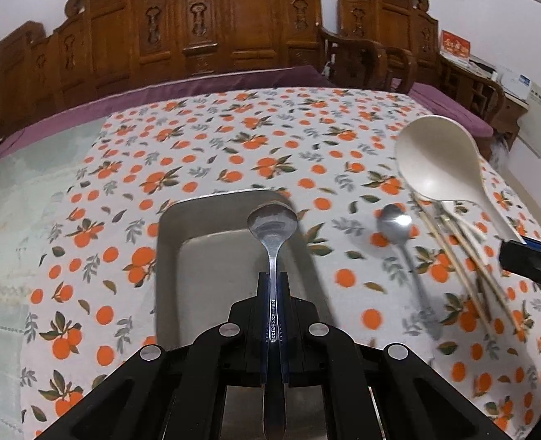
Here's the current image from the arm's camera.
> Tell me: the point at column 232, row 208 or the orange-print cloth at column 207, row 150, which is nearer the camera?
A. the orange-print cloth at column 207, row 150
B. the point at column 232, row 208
B. the point at column 232, row 208
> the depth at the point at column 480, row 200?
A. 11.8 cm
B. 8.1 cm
A. 11.8 cm
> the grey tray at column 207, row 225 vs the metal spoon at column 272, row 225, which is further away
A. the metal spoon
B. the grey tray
B. the grey tray
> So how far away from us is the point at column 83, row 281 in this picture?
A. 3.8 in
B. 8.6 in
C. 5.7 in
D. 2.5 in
B. 8.6 in
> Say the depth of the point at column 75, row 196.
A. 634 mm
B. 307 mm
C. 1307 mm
B. 307 mm
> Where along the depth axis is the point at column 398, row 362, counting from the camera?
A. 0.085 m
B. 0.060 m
B. 0.060 m
